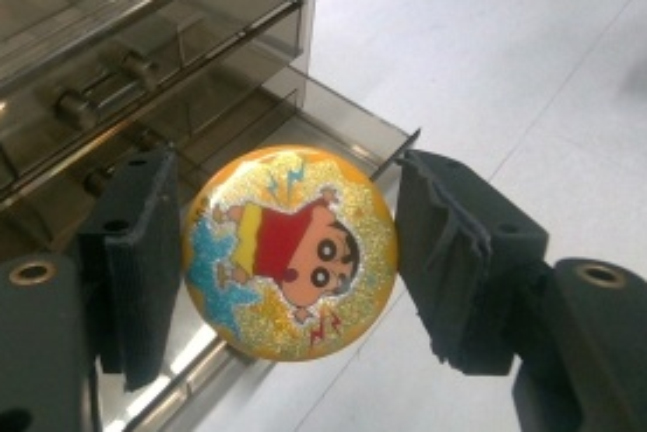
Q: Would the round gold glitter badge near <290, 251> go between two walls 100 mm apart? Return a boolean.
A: True
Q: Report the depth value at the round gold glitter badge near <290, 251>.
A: ~9.6 cm.
